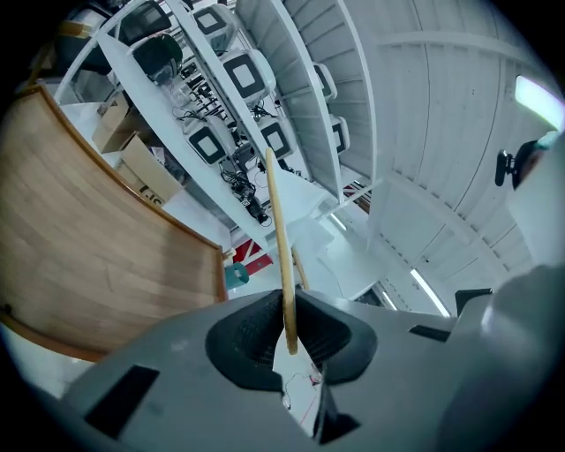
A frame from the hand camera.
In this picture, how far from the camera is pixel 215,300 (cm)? 26.9 cm from the camera.
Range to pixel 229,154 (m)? 0.811 m from the camera.
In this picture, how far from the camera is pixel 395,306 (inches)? I'd estimate 137.1 in.
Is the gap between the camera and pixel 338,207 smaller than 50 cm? no
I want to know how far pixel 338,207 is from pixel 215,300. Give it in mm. I get 1241 mm.
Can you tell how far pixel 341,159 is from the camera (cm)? Estimated at 150.1 cm.
